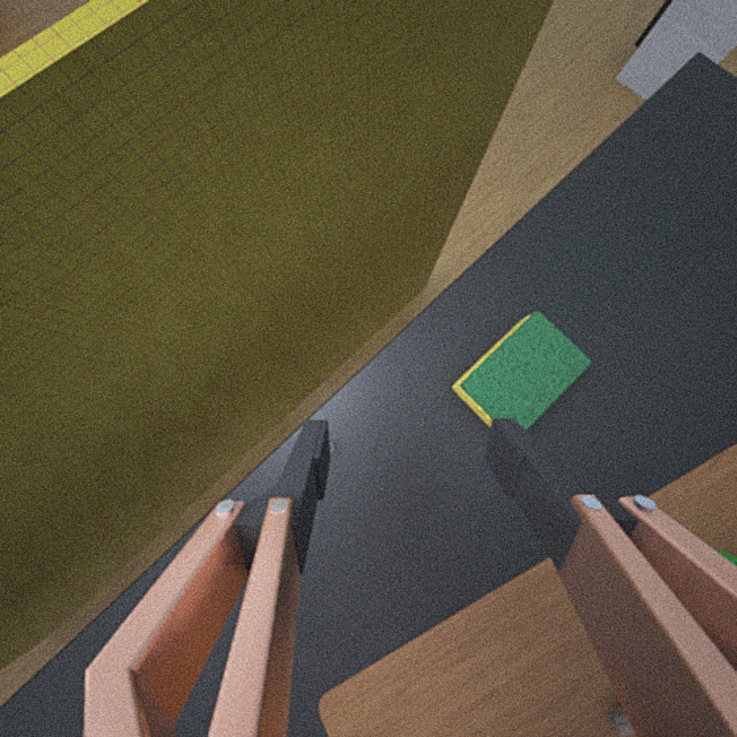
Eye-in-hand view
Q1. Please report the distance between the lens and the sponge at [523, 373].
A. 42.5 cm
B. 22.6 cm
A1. B.

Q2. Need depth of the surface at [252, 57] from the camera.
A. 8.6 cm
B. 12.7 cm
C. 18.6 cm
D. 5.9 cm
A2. C.

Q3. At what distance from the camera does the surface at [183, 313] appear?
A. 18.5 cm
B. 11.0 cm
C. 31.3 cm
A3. C.

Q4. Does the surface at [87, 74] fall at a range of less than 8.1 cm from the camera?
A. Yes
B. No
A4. B.

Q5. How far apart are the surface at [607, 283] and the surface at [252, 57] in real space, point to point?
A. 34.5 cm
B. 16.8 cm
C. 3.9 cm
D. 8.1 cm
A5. A.

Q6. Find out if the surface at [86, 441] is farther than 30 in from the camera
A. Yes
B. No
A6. B.

